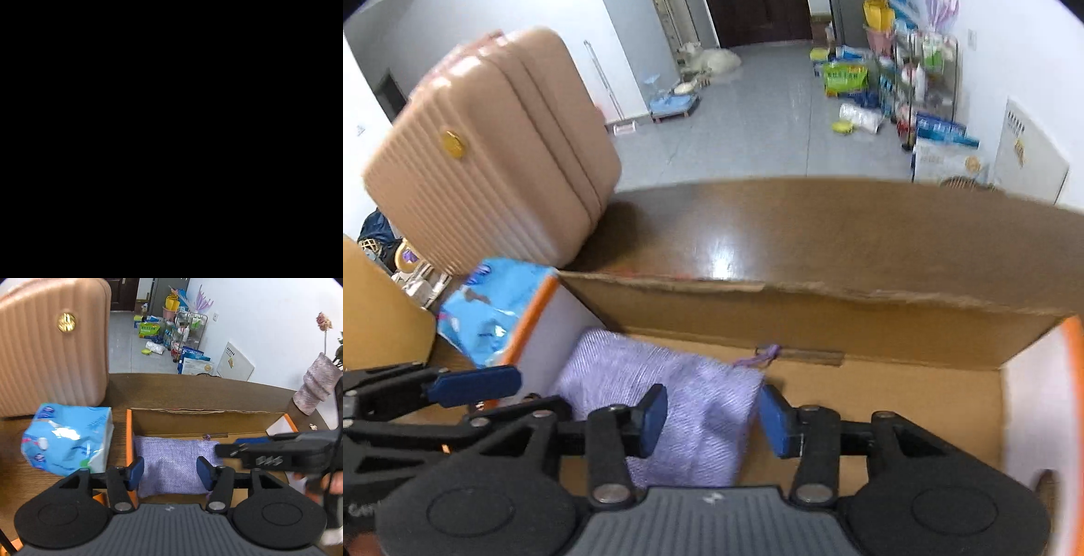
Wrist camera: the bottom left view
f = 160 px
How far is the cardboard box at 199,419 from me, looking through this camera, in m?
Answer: In camera coordinates, the cardboard box at 199,419 has a depth of 0.253 m.
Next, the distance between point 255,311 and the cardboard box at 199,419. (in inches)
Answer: The distance from point 255,311 to the cardboard box at 199,419 is 46.9 in.
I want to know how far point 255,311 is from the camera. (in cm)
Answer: The estimated depth of point 255,311 from the camera is 87.0 cm.
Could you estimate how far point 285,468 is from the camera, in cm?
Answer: Point 285,468 is at a depth of 10.9 cm.
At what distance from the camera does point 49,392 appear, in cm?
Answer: From the viewpoint of this photo, point 49,392 is 20.3 cm away.
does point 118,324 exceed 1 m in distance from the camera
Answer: Yes.
